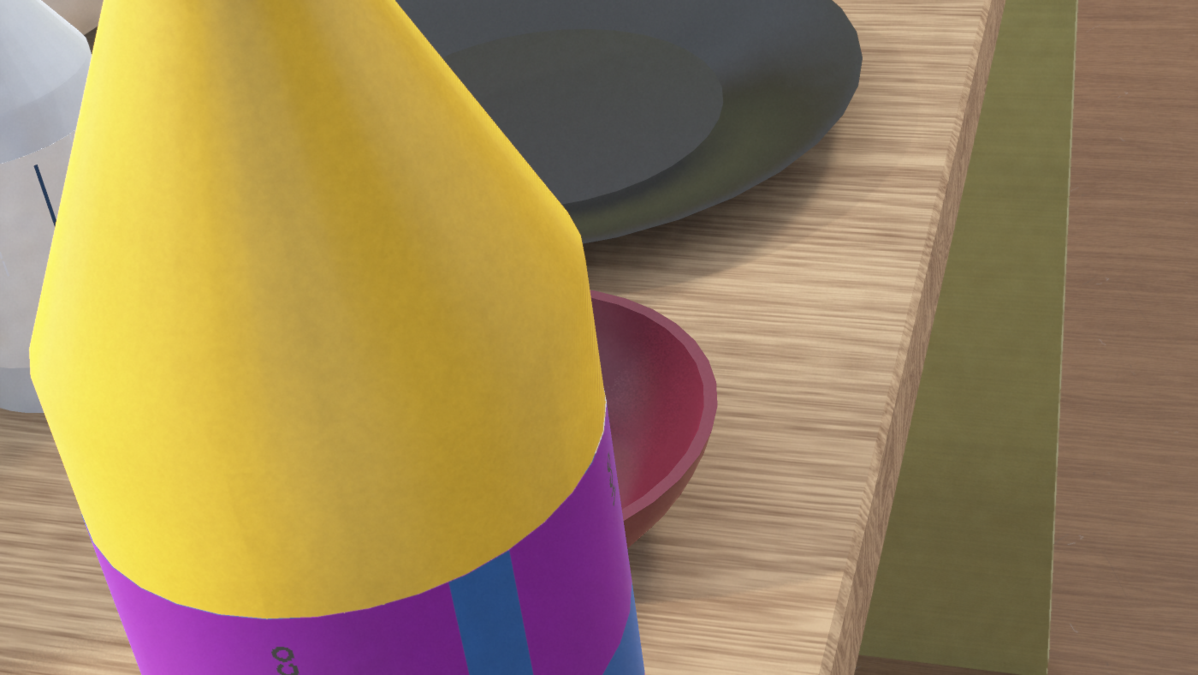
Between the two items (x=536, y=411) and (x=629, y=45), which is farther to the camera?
(x=629, y=45)

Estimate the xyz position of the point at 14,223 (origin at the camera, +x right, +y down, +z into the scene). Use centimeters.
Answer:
(-14.5, -2.8, 44.5)

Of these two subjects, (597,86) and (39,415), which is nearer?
(39,415)

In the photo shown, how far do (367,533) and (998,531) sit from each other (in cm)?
108.3

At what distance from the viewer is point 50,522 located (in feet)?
1.447

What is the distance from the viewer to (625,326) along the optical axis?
1.424ft

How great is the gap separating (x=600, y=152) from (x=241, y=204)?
14.24 inches

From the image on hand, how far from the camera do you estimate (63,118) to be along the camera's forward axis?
44.2 centimetres

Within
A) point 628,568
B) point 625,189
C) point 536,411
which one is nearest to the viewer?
point 536,411

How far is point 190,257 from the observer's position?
0.193 metres

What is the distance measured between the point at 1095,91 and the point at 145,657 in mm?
1882

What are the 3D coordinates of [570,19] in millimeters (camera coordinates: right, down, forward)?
(-10, -110, 622)

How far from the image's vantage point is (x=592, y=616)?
0.767 ft

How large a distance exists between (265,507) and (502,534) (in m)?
0.029

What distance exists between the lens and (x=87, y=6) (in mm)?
622

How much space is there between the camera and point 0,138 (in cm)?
43.3

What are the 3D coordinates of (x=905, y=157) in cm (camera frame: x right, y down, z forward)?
(9.1, -5.3, 53.4)

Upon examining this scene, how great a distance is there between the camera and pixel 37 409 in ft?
1.568

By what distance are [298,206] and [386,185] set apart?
0.033 feet

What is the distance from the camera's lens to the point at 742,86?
1.861ft

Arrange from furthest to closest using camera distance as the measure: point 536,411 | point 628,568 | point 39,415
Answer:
point 39,415 > point 628,568 > point 536,411

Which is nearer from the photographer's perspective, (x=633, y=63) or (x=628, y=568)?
(x=628, y=568)

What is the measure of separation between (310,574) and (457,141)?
0.171ft
